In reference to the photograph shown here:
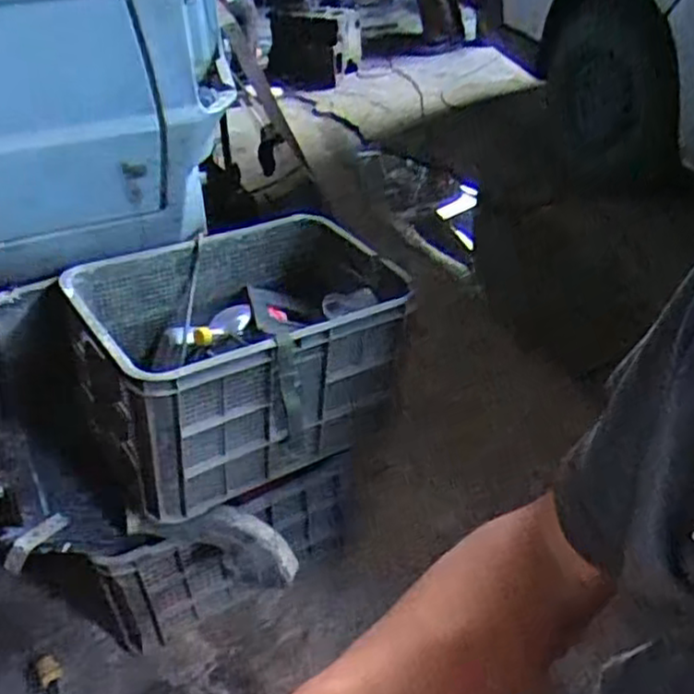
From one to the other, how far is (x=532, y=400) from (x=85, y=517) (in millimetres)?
1271

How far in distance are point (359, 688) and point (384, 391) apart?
1.061m

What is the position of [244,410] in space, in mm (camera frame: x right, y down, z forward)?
(-166, 102, 1162)

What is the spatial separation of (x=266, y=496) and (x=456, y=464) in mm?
658

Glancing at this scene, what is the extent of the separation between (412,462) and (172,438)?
849 mm

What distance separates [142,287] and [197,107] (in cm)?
35.3

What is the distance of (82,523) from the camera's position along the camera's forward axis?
1.236 metres

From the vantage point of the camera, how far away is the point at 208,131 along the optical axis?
1262mm

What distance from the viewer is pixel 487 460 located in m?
1.867

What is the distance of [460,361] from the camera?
2.087 metres

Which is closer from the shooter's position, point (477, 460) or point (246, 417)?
point (246, 417)

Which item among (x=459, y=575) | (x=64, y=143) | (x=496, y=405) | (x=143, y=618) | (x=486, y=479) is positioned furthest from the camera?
(x=496, y=405)

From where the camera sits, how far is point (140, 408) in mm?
1036

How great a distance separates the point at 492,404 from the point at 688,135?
1248 millimetres

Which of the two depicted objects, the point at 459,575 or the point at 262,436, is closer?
the point at 459,575

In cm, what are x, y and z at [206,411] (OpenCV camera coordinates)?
(-21.8, 9.9, 111.5)

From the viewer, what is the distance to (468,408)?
2.001 m

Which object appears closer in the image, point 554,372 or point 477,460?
point 477,460

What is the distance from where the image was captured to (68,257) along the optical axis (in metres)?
1.281

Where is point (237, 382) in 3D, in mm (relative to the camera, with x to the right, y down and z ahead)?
(-169, 55, 1113)

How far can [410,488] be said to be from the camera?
176.3 centimetres

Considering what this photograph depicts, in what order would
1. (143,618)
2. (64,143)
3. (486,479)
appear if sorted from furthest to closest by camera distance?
(486,479) > (143,618) > (64,143)

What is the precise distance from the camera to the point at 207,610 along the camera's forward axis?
144.7cm
